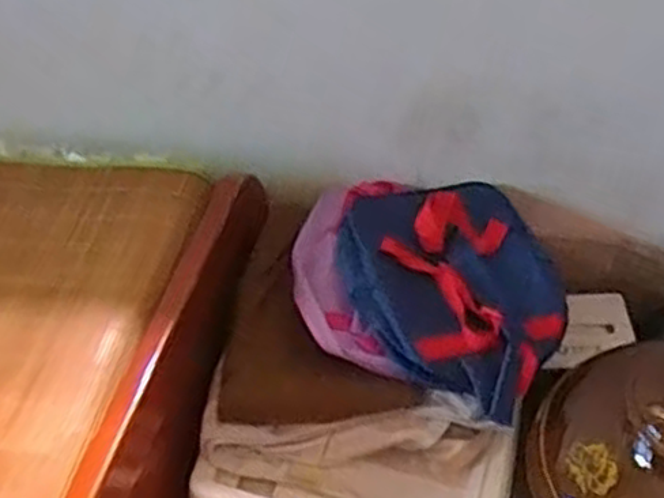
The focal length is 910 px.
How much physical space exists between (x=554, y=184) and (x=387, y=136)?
0.759 feet

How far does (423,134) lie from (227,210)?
0.950 feet

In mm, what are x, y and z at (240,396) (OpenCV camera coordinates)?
(-112, 181, 1110)

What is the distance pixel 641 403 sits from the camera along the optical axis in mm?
1007

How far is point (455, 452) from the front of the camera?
1.064m

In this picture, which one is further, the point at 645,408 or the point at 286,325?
the point at 286,325

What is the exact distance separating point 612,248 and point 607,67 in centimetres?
27.4

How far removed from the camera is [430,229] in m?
1.169

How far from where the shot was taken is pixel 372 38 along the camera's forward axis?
3.803 ft

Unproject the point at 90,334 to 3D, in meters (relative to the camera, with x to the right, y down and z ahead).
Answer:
(-0.265, 0.093, 0.994)

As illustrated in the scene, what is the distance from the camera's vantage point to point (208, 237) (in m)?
1.082

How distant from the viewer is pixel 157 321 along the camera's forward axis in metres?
1.009

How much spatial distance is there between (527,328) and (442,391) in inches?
5.39

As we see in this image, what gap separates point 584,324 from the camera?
126.2cm

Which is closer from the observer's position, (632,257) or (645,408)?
(645,408)

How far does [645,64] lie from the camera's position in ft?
3.655

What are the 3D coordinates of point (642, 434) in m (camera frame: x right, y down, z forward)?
(0.336, 0.201, 0.986)

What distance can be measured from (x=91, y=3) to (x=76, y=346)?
51.8 centimetres

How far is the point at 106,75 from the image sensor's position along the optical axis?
1343 millimetres

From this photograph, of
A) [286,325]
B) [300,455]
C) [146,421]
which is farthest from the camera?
[286,325]

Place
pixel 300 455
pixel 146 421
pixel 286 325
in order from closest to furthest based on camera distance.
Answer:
pixel 146 421 → pixel 300 455 → pixel 286 325

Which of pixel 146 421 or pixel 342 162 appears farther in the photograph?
pixel 342 162

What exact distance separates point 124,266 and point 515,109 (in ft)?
1.715
